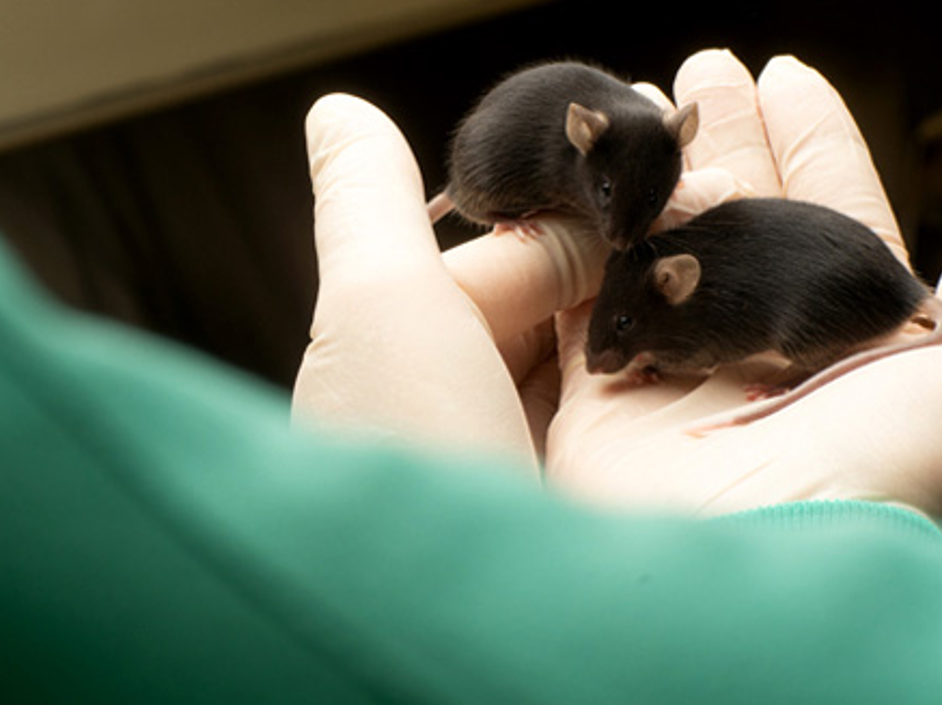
camera depth of the black mouse at (759, 298):
51 centimetres.
